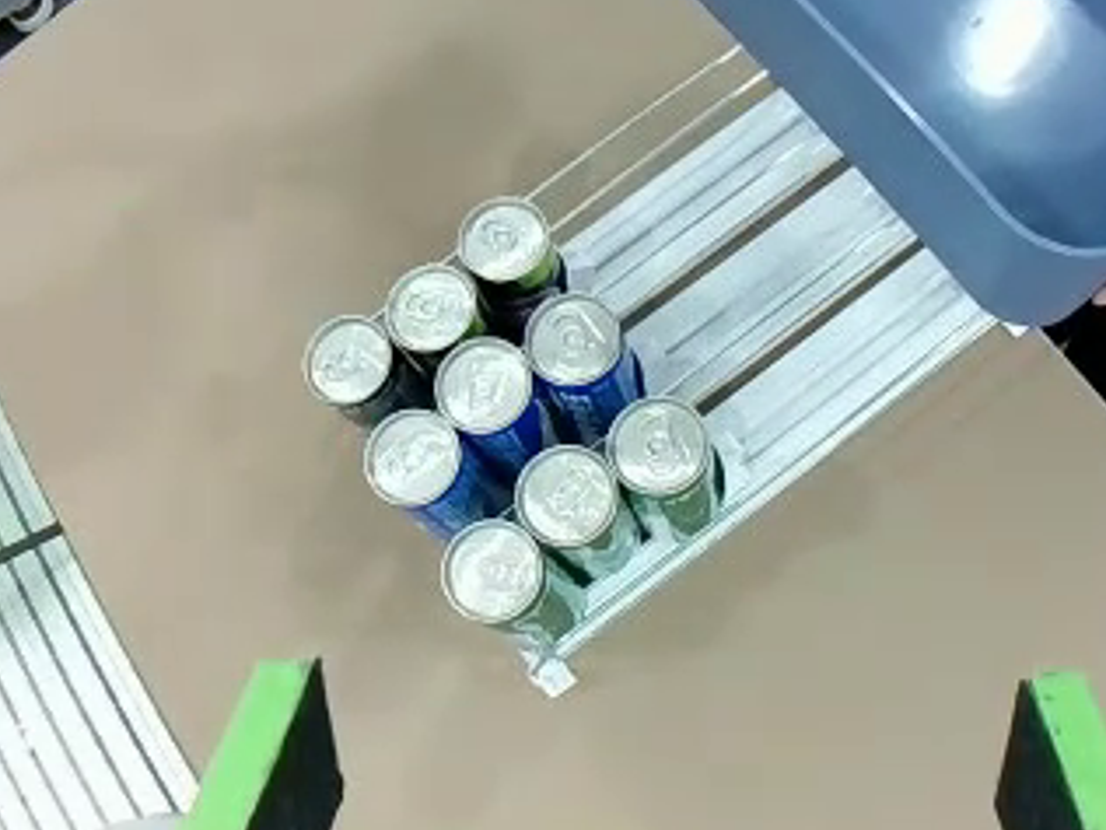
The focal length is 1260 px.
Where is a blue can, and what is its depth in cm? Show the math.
Pixel: (575, 348)
Opposite edges: (547, 388), (624, 340)
Span in pixels = sqrt((624 - 547)^2 + (388 - 340)^2) = 91 px
Physical span ≈ 4.7 cm
Distance = focal length * physical span / span in pixels = 1260 * 4.7 / 91 = 65.1 cm
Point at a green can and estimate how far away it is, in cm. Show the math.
Pixel: (663, 453)
Opposite edges: (624, 488), (712, 444)
Span in pixels = sqrt((712 - 624)^2 + (488 - 444)^2) = 98 px
Physical span ≈ 4.9 cm
Distance = focal length * physical span / span in pixels = 1260 * 4.9 / 98 = 63.0 cm
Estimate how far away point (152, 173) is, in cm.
89.0
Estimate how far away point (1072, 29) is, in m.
0.565
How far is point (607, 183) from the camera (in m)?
0.840
